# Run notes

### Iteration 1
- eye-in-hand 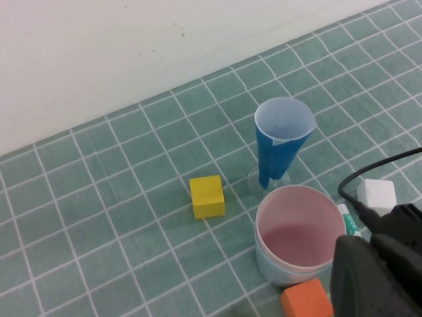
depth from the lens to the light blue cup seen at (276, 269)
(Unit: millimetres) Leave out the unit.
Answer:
362
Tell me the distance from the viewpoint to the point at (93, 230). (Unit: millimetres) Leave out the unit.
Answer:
469
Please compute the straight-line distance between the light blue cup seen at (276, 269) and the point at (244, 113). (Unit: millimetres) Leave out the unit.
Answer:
261
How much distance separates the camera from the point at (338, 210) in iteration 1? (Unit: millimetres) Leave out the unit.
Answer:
359

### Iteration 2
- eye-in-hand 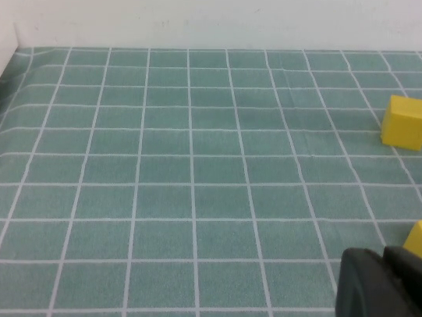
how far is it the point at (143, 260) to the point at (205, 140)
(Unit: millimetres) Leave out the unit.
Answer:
156
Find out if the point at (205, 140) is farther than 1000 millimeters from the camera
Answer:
No.
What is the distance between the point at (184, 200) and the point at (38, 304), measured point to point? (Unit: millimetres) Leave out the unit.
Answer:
139
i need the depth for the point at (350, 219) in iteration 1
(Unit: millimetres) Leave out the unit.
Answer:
452
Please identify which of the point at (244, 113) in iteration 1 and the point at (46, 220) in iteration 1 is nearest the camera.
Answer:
point at (46, 220) in iteration 1
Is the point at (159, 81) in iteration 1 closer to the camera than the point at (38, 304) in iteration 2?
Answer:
No.
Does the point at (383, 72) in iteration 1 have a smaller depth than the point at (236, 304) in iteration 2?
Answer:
No.
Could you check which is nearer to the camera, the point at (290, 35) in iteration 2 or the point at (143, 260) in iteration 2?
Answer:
point at (143, 260) in iteration 2
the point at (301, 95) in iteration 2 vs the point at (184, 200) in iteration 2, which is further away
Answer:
point at (301, 95) in iteration 2
